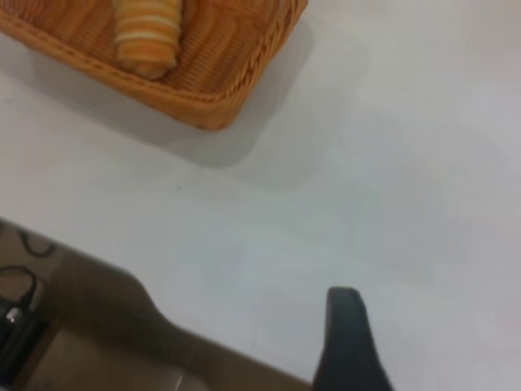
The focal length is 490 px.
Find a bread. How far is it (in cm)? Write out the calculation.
Location: (147, 33)
Edges: (114, 39), (178, 39)
Apparent size = 178 − 114 = 64 px
Actual size ≈ 5.7 cm
Distance = focal length × actual size / apparent size = 490 × 5.7 / 64 = 43.6 cm
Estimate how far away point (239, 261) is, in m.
0.426
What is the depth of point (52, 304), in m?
1.291
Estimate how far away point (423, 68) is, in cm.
51.6
